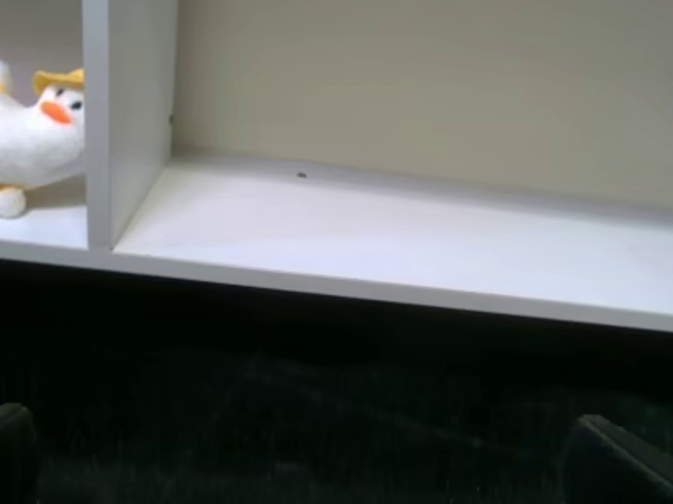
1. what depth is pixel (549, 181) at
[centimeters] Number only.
50.1
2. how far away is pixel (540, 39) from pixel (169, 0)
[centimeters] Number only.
28.5
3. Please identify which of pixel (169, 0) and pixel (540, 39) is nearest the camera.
pixel (169, 0)
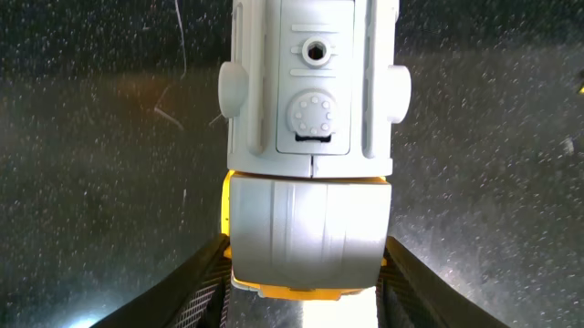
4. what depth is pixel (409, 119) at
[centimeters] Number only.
20.3
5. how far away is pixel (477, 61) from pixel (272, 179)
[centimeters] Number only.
21.1
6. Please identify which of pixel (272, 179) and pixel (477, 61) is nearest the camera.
pixel (272, 179)
